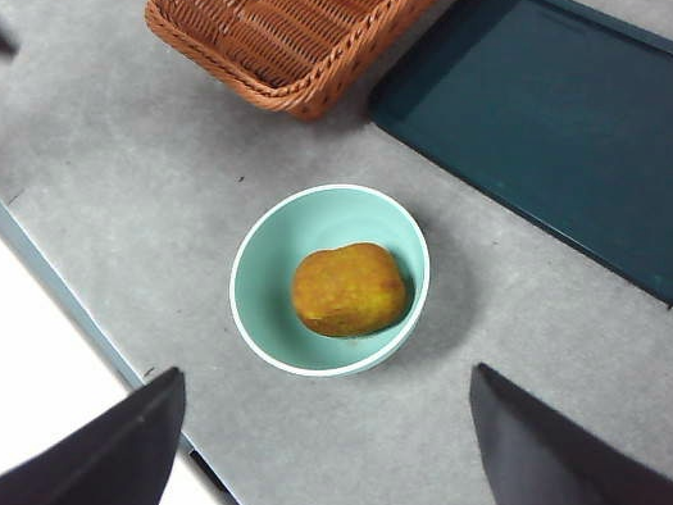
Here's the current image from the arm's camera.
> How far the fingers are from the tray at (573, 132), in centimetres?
Around 32.9 centimetres.
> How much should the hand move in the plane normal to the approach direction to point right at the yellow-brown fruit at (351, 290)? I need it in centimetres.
Right by 1.4 centimetres, down by 7.6 centimetres.
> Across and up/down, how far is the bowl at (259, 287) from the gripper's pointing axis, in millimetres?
Left by 43 millimetres, down by 87 millimetres.
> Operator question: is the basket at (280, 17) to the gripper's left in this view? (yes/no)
Yes.
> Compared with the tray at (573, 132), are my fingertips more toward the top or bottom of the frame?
Bottom.
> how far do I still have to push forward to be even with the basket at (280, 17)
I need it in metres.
Around 0.436 metres.
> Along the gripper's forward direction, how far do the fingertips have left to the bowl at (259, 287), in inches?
Around 9.1 inches.
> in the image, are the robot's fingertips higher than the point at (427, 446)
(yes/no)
Yes.
